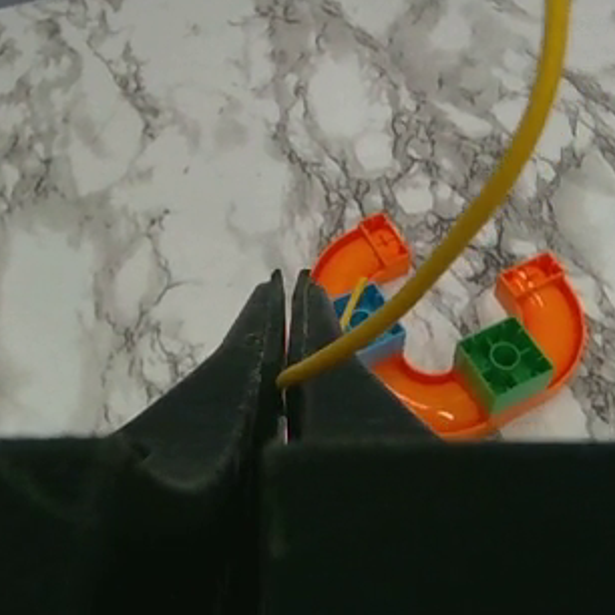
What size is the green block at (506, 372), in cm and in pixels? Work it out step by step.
Real span ≈ 3.4 cm
Opposite edges: (480, 333), (524, 398)
Span in the image = √((524 − 480)² + (398 − 333)²) = 78 px
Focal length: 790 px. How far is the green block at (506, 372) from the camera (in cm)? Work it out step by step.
Depth = focal length × real span ÷ span in the image = 790 × 3.4 ÷ 78 = 34.4 cm
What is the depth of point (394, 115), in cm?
50.9
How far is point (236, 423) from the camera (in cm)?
8.5
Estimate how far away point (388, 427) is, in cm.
8.3
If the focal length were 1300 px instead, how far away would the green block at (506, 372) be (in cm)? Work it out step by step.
Depth = focal length × real span ÷ span in the image = 1300 × 3.4 ÷ 78 = 56.7 cm
